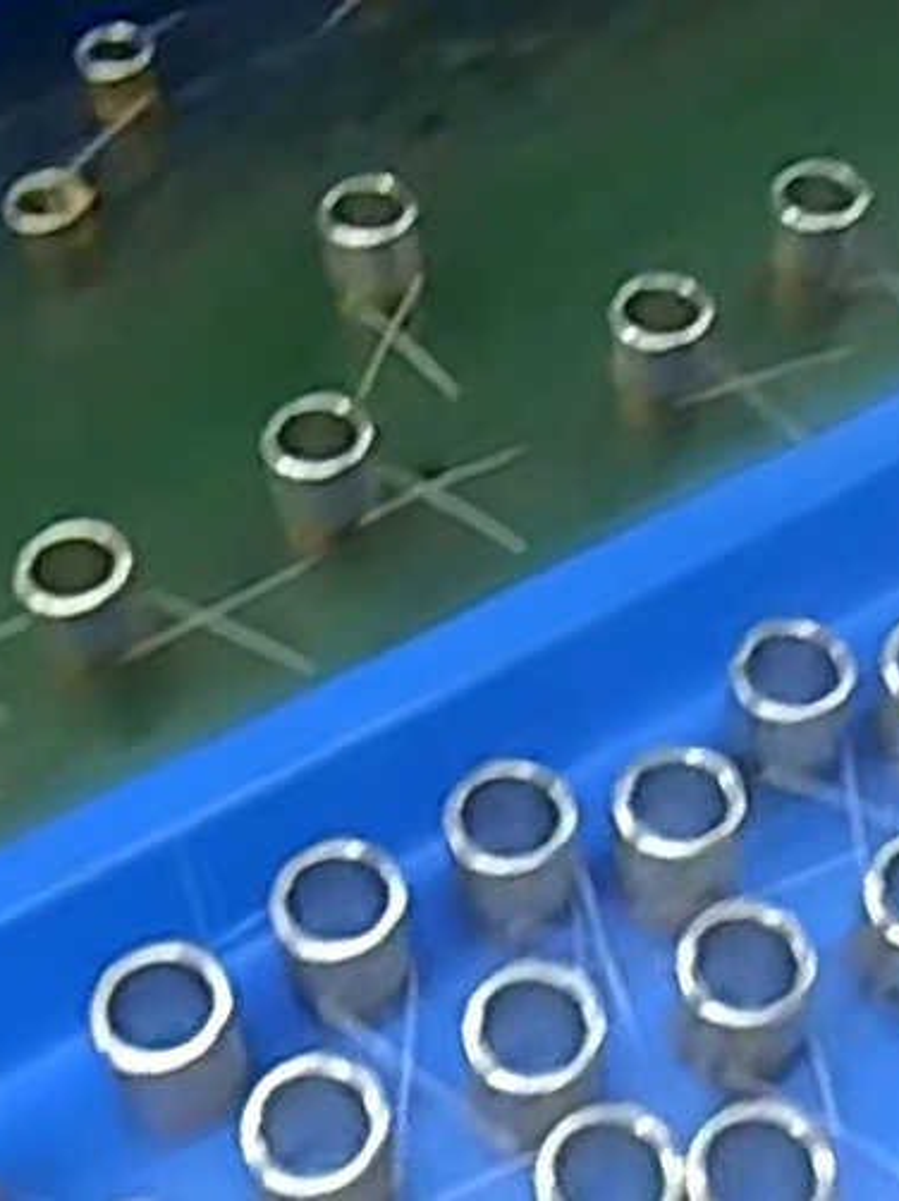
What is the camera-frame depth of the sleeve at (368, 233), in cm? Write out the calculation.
Opposite edges: (368, 172), (368, 311)
Actual size parallel to the image plane: about 3.4 cm
Size in pixels = 311 - 172 = 139 px
Focal length: about 1910 px
Depth = focal length * actual size / size in pixels = 1910 * 3.4 / 139 = 46.7 cm
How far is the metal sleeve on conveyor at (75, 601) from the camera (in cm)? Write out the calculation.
Opposite edges: (83, 516), (83, 668)
Actual size parallel to the image plane: about 3.2 cm
Size in pixels = 668 - 516 = 152 px
Depth = focal length * actual size / size in pixels = 1910 * 3.2 / 152 = 40.2 cm
